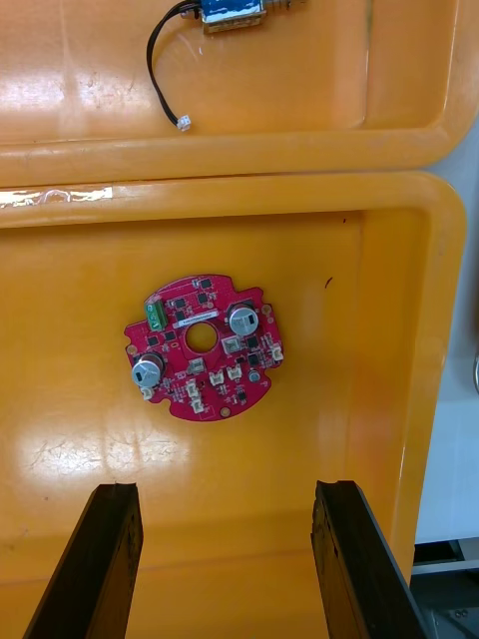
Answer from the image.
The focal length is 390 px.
the circuit board at 203,346 z-depth	24.1 centimetres
nearer of the spot at pixel 127,78 and the spot at pixel 44,511	The spot at pixel 127,78
farther from camera (the spot at pixel 50,156 vs the spot at pixel 234,363)	The spot at pixel 234,363
the spot at pixel 69,256 camera range	22.1 centimetres
the spot at pixel 356,69 z distance from camera	20.3 centimetres
